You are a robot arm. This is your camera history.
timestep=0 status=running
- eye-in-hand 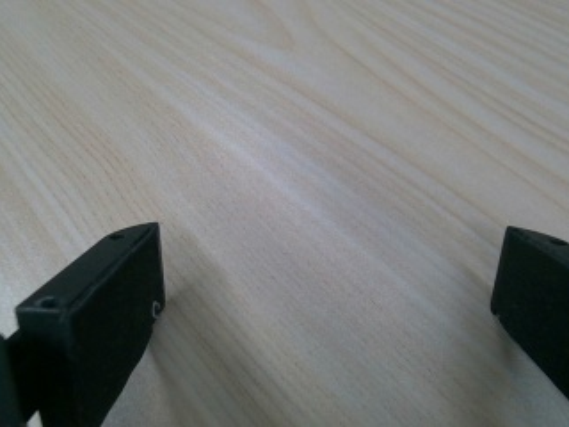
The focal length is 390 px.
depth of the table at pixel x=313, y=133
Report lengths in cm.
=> about 12.5 centimeters
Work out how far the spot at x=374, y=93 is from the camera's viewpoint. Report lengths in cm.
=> about 13.4 centimeters
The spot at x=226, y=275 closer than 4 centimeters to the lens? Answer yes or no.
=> no
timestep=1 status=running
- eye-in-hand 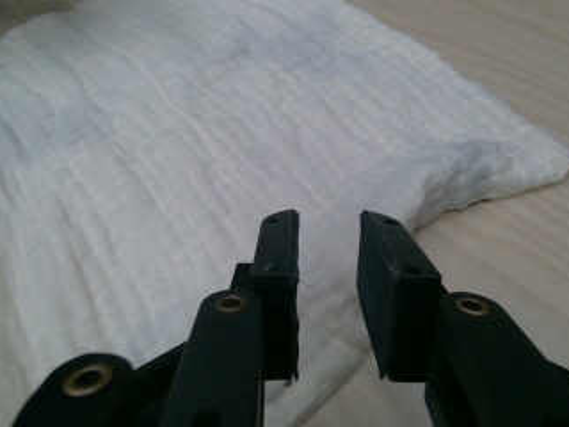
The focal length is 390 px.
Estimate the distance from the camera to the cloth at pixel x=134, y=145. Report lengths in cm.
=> about 19.9 centimeters
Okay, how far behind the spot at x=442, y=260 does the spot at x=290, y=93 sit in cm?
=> about 5.9 centimeters
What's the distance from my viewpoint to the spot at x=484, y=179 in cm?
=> about 16.7 centimeters
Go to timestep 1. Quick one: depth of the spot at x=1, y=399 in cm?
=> about 13.5 centimeters
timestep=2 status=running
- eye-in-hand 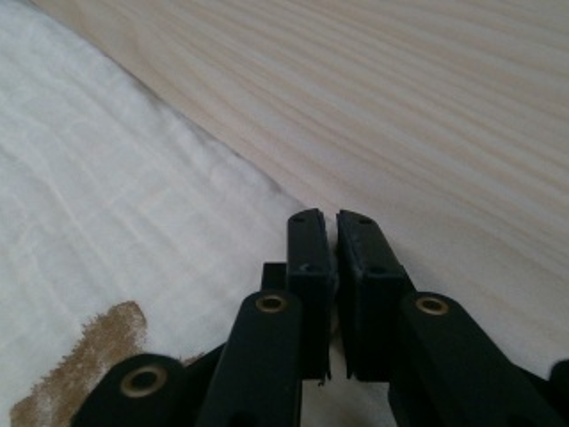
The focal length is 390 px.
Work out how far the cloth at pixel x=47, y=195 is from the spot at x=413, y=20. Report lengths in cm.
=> about 15.9 centimeters
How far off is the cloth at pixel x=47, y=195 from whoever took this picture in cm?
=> about 13.3 centimeters
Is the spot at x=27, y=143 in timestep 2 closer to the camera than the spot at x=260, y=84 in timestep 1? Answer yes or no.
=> yes
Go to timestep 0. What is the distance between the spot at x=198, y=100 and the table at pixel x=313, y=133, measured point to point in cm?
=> about 4.2 centimeters
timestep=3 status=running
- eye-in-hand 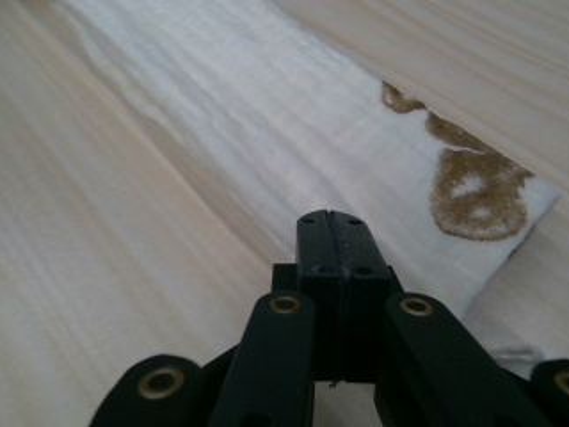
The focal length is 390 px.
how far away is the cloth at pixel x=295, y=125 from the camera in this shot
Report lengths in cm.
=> about 14.5 centimeters
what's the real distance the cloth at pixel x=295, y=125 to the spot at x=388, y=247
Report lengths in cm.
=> about 6.6 centimeters
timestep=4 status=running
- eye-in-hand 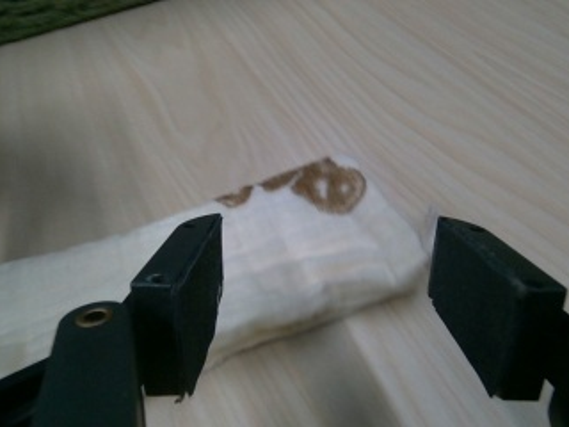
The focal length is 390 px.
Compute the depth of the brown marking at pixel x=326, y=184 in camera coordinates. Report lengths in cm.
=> about 19.0 centimeters
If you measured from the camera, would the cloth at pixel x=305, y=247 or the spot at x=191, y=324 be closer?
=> the spot at x=191, y=324
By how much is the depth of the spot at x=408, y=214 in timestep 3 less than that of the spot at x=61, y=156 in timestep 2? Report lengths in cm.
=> 3.5 centimeters
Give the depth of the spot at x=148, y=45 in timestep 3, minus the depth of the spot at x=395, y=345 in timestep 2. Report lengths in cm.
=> 10.0 centimeters
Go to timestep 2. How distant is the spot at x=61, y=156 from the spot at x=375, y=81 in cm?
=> about 12.0 centimeters
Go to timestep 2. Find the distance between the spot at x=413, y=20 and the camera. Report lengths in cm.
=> about 16.4 centimeters
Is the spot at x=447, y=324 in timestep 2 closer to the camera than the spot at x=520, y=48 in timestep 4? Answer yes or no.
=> yes
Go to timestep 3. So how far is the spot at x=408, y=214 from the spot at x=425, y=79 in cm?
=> about 7.3 centimeters
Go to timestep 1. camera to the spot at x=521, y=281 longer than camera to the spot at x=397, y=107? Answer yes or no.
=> no
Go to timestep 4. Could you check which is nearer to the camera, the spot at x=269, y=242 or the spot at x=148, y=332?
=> the spot at x=148, y=332
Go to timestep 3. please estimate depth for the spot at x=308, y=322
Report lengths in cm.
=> about 6.5 centimeters
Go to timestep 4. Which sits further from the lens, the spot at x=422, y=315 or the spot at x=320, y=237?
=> the spot at x=320, y=237
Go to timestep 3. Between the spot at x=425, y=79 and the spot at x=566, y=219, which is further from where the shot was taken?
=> the spot at x=425, y=79
